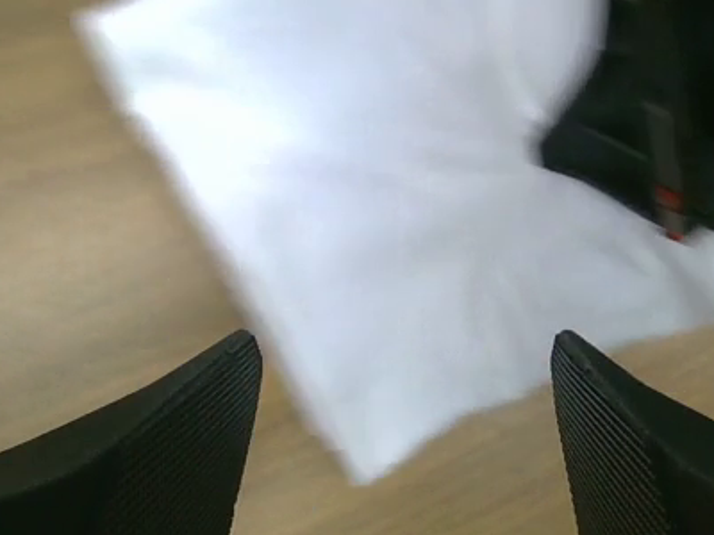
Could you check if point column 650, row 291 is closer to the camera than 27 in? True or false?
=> true
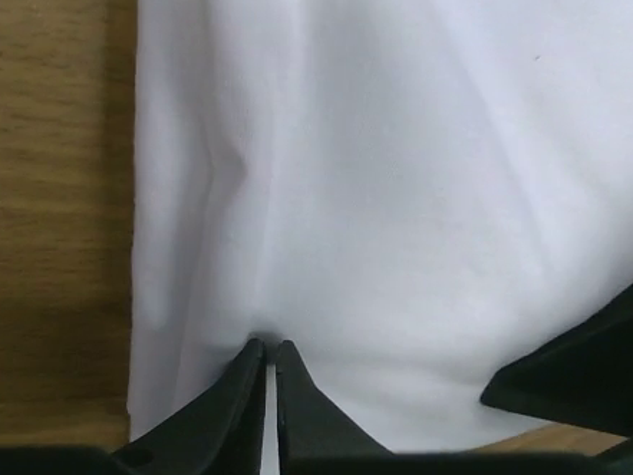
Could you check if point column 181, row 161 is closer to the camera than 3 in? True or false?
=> false
